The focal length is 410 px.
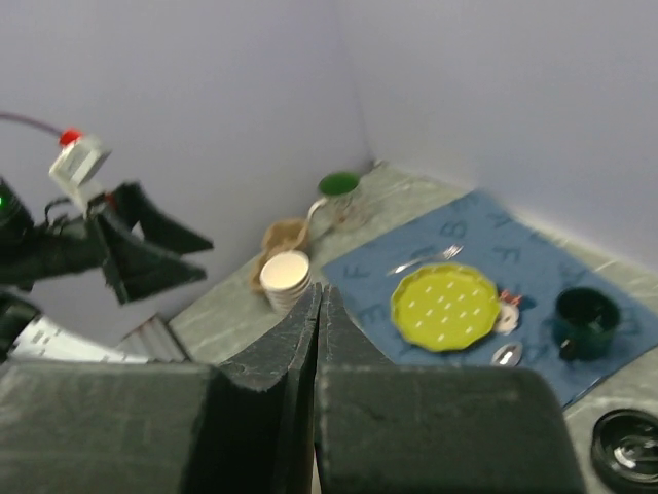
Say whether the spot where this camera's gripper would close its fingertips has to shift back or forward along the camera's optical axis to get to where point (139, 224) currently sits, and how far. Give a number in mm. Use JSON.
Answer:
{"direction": "forward", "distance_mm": 340}

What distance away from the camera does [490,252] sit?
0.830 meters

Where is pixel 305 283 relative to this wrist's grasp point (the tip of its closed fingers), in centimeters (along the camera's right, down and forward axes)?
(-4.9, 5.0, 56.6)

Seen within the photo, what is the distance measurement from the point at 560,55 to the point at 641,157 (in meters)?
0.204

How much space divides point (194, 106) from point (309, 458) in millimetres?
845

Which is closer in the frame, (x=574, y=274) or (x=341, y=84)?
(x=574, y=274)

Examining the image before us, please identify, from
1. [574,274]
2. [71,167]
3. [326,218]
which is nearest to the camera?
[71,167]

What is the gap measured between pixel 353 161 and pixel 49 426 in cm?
116.5

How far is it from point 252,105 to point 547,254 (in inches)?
27.18

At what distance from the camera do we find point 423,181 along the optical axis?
1.058m

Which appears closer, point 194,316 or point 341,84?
point 194,316

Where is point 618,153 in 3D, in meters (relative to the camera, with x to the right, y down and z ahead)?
(0.456, -0.147, 0.648)

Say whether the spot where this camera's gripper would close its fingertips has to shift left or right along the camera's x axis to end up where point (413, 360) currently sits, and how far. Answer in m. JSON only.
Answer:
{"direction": "right", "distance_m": 0.140}

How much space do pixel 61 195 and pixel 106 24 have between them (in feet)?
1.003

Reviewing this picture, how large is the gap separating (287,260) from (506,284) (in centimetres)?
41.6

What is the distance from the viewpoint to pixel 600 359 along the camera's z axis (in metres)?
0.628

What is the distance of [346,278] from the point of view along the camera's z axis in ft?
2.874

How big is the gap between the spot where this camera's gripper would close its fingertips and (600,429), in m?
0.535

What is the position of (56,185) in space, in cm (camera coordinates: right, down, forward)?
(-50.1, -10.5, 71.3)

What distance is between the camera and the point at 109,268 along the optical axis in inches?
15.10

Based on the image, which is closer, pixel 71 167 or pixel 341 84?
pixel 71 167

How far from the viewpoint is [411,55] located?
0.855 meters

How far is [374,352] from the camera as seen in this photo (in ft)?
0.282

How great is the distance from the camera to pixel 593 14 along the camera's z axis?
1.836 feet

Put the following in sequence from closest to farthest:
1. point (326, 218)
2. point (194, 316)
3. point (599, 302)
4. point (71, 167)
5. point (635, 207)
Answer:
point (71, 167) → point (599, 302) → point (635, 207) → point (194, 316) → point (326, 218)

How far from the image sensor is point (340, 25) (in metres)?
0.955

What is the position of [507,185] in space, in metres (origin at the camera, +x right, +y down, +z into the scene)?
(0.370, -0.128, 0.873)
